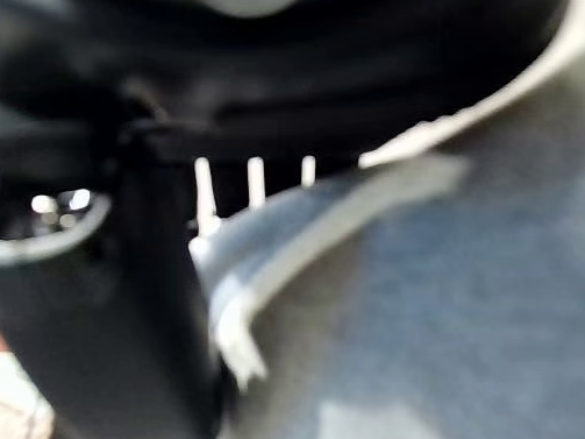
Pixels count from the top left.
The spot at pixel (187,42) lies at roughly 1.9 in from the camera.
The camera sees the spot at pixel (270,191) at a depth of 4.3 in.
Comparing how far the spot at pixel (14,131) and the spot at pixel (219,330) are from the camera, the farther is the spot at pixel (219,330).
The z-distance from the camera to the spot at pixel (161,305) is 2.8 in.
From where the picture was taken, the spot at pixel (182,298) is about 3.0 in away.
From the lens, the spot at pixel (111,193) is about 2.5 in away.
